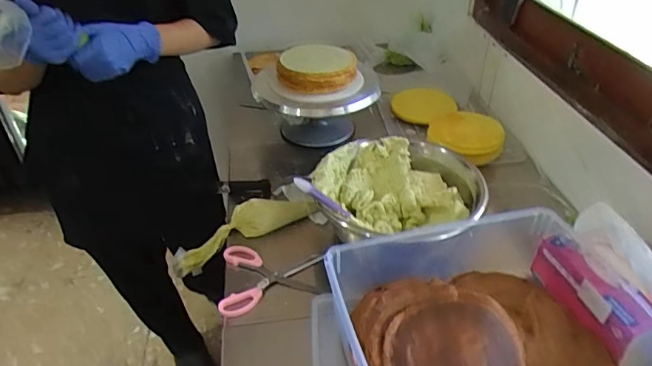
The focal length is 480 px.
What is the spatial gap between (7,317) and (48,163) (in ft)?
3.036

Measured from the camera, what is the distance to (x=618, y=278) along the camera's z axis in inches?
26.35

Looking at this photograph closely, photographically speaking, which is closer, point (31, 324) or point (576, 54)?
point (576, 54)

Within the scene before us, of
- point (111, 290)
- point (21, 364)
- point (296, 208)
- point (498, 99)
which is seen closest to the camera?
point (296, 208)

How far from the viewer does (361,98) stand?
106.3 cm

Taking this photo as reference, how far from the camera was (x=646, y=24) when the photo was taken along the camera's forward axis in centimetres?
139.4

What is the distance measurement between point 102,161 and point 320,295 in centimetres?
57.0

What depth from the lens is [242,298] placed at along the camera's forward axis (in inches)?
30.25

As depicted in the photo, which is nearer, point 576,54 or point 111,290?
point 576,54

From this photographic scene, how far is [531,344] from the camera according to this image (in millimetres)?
642

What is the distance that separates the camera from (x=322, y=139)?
1.213 m

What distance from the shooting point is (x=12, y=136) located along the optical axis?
179.5cm

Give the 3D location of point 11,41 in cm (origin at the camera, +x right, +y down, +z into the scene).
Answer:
(-40.4, -18.2, 61.9)

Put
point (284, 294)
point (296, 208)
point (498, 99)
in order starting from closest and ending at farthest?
point (284, 294) → point (296, 208) → point (498, 99)

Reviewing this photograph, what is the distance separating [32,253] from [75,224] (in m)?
0.928

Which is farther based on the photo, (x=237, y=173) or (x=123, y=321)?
(x=123, y=321)

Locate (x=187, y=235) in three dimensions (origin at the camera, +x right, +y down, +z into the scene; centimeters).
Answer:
(-34.4, 12.9, 119.4)

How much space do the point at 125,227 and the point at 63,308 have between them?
796 mm

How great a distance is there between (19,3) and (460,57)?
46.73 inches

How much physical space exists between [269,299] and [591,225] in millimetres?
496

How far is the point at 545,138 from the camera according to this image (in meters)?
1.175

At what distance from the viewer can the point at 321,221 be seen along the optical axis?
3.007 feet

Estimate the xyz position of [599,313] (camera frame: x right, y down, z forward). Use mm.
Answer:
(380, 182, 670)
